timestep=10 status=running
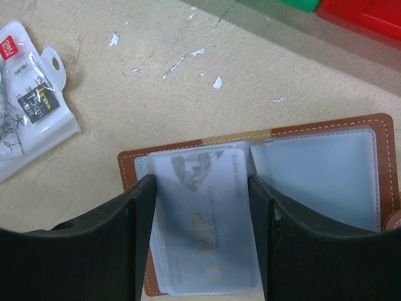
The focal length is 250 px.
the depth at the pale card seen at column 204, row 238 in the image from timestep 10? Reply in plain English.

14.8 centimetres or so.

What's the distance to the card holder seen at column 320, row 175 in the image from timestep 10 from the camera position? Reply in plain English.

I'd say 14.1 centimetres.

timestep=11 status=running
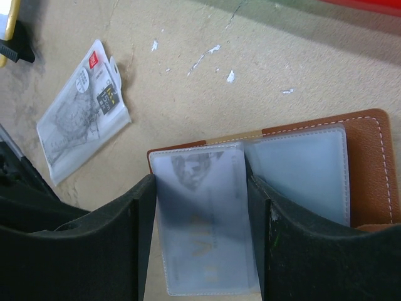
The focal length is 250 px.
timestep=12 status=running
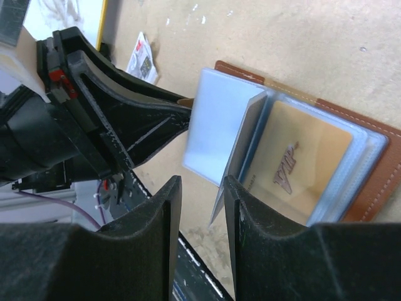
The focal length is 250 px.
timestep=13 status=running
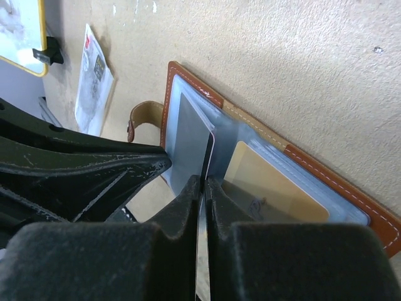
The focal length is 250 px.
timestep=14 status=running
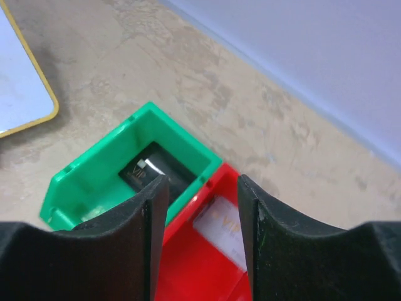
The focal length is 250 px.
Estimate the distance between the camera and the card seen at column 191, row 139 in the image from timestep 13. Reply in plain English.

Somewhere near 15.8 centimetres.

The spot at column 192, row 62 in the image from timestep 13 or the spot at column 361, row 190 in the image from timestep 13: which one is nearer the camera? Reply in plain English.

The spot at column 361, row 190 in the image from timestep 13, it seems.

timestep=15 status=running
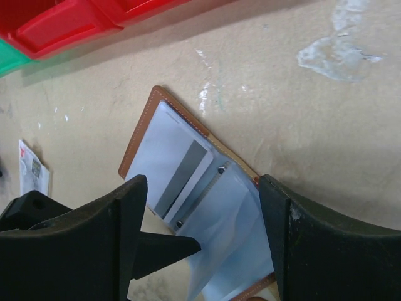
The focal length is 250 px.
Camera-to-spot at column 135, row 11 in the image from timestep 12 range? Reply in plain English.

Its depth is about 35.5 centimetres.

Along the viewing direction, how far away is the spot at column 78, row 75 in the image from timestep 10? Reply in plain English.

The depth is 16.2 centimetres.

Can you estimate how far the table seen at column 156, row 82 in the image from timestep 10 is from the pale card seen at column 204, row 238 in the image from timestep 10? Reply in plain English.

10.0 centimetres or so.

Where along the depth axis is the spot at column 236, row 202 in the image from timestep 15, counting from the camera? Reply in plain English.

It's 16.9 centimetres away.

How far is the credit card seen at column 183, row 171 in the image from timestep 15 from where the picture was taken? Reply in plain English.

Roughly 18.7 centimetres from the viewpoint.

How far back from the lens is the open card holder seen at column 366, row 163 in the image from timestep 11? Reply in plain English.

About 11.7 centimetres from the camera.

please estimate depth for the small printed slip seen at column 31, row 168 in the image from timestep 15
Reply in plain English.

The small printed slip seen at column 31, row 168 in the image from timestep 15 sits about 35.1 centimetres away.

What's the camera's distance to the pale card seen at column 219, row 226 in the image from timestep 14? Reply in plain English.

Roughly 32.8 centimetres.

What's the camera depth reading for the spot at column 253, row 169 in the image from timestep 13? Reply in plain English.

About 12.5 centimetres from the camera.

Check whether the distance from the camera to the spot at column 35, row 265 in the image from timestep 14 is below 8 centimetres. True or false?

true

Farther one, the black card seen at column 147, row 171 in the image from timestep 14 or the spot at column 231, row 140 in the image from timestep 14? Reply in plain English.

The spot at column 231, row 140 in the image from timestep 14, I'd say.

